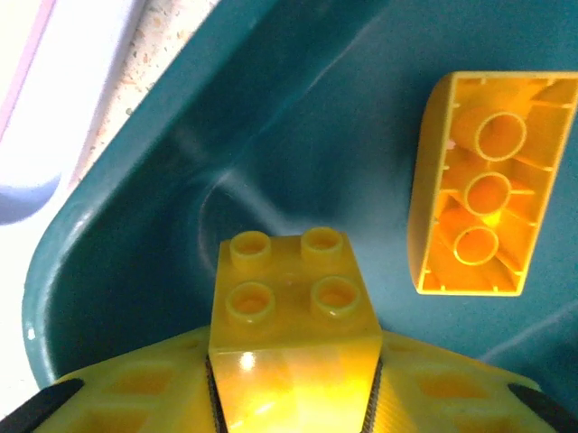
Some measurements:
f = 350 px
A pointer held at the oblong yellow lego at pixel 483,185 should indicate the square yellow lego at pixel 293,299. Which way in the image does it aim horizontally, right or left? left
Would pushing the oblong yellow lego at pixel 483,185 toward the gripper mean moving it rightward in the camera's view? no
